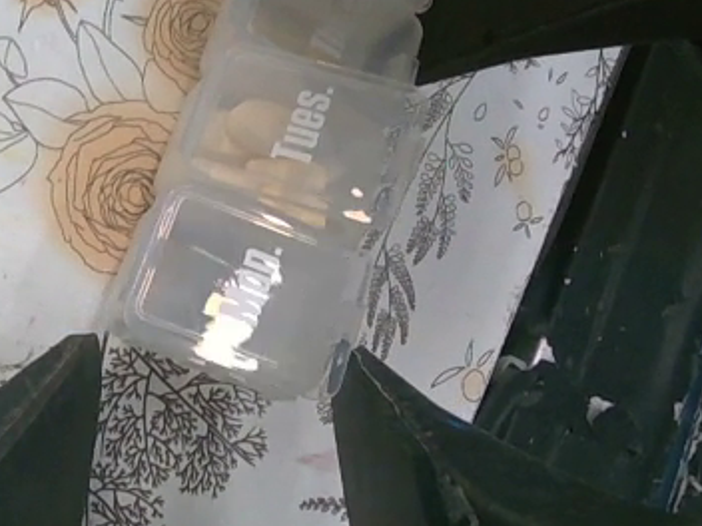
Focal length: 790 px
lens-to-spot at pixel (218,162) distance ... 14.0 cm
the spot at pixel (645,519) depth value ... 7.5 cm
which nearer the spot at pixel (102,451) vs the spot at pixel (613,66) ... the spot at pixel (102,451)
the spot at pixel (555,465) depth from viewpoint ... 23.3 cm
